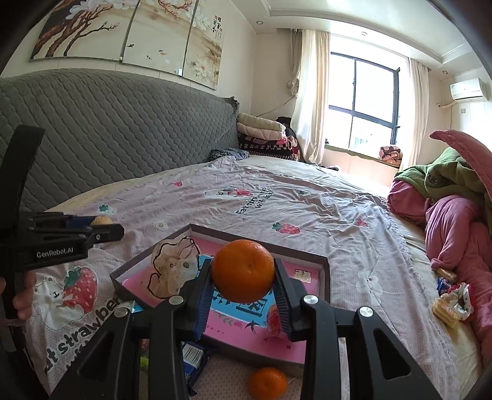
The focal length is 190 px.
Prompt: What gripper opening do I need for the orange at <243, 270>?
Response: Approx. 3.4 cm

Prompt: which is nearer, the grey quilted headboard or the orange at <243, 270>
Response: The orange

